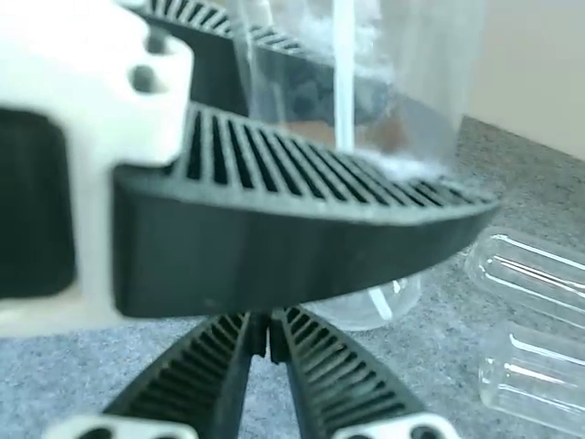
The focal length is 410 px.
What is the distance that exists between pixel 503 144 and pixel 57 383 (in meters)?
0.41

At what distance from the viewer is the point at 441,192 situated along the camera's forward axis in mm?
66

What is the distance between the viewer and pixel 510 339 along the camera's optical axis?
9.17 inches

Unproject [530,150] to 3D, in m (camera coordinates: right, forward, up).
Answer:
(0.221, 0.401, 0.067)

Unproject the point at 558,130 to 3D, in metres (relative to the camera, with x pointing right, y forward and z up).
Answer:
(0.245, 0.398, 0.086)

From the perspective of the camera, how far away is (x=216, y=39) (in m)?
0.09

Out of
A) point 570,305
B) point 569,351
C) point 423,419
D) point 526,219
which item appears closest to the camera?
point 423,419

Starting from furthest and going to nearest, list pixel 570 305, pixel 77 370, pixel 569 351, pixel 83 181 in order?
pixel 570 305
pixel 569 351
pixel 77 370
pixel 83 181

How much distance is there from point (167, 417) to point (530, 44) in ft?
1.42

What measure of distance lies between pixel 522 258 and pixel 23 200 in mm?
303

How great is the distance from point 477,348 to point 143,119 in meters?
0.23

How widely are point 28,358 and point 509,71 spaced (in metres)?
0.45

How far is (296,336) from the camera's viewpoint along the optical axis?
4.07 inches

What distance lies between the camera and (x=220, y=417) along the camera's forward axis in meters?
0.08

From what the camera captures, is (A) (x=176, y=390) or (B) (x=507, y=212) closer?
(A) (x=176, y=390)

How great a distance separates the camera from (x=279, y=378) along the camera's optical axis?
208 mm

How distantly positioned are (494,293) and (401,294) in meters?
0.06

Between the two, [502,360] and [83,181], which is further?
[502,360]

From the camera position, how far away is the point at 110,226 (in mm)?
47

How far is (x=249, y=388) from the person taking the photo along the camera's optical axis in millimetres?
203

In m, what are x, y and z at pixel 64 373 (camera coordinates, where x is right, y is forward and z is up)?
(-0.118, 0.204, -0.076)

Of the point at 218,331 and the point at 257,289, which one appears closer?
the point at 257,289

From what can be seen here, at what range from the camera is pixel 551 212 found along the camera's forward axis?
32.7 cm
